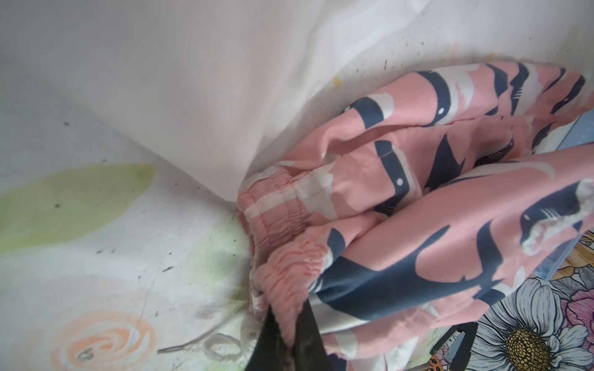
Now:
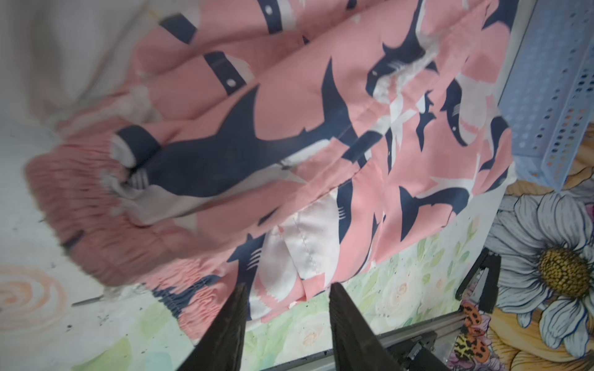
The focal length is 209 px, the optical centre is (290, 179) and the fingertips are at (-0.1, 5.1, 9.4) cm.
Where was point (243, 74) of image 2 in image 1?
[406, 173]
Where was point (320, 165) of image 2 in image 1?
[453, 300]
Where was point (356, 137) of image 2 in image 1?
[490, 281]
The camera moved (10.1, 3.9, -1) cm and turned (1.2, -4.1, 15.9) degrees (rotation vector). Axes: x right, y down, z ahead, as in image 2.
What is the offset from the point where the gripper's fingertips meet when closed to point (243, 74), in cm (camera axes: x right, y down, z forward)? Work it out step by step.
Same point in image 1: (406, 173)
Lens distortion: small
Corrected for the turn = (406, 173) rotated by (-1.2, 4.1, -15.9) degrees = (420, 142)
Shift in x = 420 - 243 = 177 px
Pixels from centre = 420 - 290 = 130 px
Depth = (focal length * move right - pixels from centre * move ahead) / shift = (209 * 10.1 - 130 * (-1)) / 177 = (2110.9 - (-130)) / 177 = 2240.9 / 177 = 12.7 cm
Right of the camera: about -2.8 cm
Down from the camera: about -5.9 cm
From the fingertips = (right, down, depth) - fingertips = (-2.8, -5.9, 12.7) - (-0.1, 5.1, 9.4) = (-2.7, -11.0, 3.3) cm
Would closing now pinch that exact spot? no
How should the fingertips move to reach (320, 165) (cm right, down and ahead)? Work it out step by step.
Same point in image 1: (453, 300)
Lens distortion: small
Corrected for the turn = (453, 300) rotated by (-1.2, 4.1, -15.9) degrees = (511, 259)
Shift in x = 511 - 320 = 191 px
Pixels from centre = 511 - 290 = 221 px
Depth = (focal length * move right - pixels from centre * move ahead) / shift = (209 * 10.1 - 221 * (-1)) / 191 = (2110.9 - (-221)) / 191 = 2331.9 / 191 = 12.2 cm
Right of the camera = (x - centre x) * depth / focal length = (320 - 290) * 12.2 / 209 = 1.8 cm
Down from the camera = (y - centre y) * depth / focal length = (165 - 179) * 12.2 / 209 = -0.8 cm
From the fingertips = (right, down, depth) - fingertips = (1.8, -0.8, 12.2) - (-0.1, 5.1, 9.4) = (1.9, -5.9, 2.8) cm
Would closing now pinch that exact spot? no
